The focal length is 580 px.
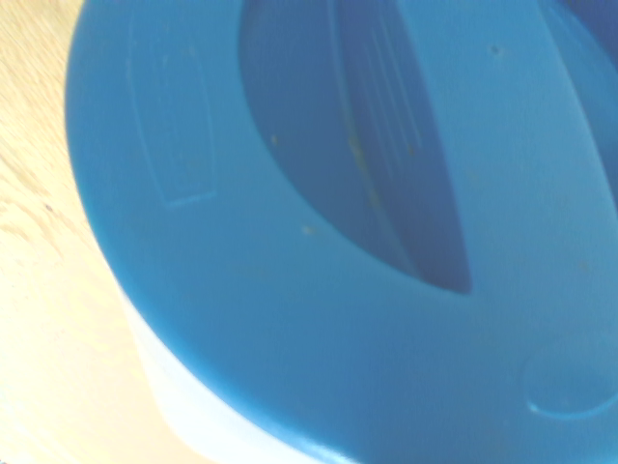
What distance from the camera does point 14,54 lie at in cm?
27.1

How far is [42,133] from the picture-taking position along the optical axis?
0.295 meters

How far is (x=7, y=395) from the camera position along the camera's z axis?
1.225 feet

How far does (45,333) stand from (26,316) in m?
0.017

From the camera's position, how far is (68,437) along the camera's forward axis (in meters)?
0.408

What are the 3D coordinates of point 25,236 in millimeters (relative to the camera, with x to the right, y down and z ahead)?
(-154, 5, 320)

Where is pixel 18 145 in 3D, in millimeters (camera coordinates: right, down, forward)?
(-145, -40, 294)

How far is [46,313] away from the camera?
1.150 feet

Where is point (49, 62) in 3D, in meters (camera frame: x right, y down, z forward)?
(-0.122, -0.077, 0.278)

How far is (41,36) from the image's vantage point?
0.270 metres

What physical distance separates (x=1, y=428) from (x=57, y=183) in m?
0.186

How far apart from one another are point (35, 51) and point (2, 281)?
0.133 m

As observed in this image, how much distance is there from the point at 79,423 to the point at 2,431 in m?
0.048

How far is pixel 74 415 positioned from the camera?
400 mm

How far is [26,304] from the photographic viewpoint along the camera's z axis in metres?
0.343

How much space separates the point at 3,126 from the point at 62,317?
0.408ft

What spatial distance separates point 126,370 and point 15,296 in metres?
0.091

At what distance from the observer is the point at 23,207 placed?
0.312 meters
